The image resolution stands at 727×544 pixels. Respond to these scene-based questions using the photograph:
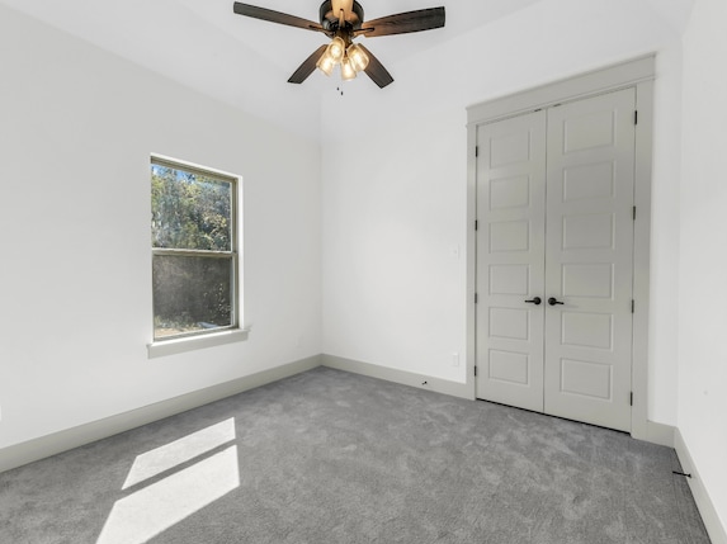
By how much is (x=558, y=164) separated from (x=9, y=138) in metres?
3.86

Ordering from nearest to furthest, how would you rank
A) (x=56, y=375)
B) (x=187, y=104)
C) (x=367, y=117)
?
(x=56, y=375) → (x=187, y=104) → (x=367, y=117)

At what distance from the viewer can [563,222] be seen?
2890 mm

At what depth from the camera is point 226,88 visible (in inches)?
136

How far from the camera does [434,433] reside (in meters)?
2.72

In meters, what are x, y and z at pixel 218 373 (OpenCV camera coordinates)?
(-1.40, 0.98, 3.44)

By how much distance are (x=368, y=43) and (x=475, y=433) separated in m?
3.66

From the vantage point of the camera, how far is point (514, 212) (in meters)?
3.13

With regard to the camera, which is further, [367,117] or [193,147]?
[367,117]

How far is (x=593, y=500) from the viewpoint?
190 centimetres

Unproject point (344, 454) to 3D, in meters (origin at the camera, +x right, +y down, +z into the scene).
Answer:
(-0.13, 1.24, 2.41)

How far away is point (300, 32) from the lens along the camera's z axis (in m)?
3.30

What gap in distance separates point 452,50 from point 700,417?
3403 millimetres

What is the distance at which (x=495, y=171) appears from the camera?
3229 mm

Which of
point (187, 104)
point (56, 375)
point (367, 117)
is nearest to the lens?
point (56, 375)

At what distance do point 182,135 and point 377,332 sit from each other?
109 inches

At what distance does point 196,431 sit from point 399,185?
2968 millimetres

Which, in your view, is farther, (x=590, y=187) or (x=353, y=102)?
(x=353, y=102)

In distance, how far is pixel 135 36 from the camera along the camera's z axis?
2.79 meters

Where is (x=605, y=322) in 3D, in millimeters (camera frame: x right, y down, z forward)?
(1863, 391, 2721)

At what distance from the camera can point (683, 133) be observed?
7.70 ft

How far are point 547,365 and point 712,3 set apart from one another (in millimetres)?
2474

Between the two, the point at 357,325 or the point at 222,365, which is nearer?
the point at 222,365
